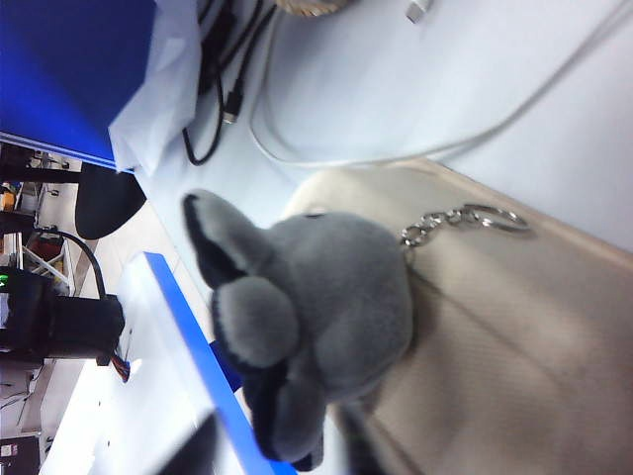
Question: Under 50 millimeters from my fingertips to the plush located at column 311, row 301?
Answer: yes

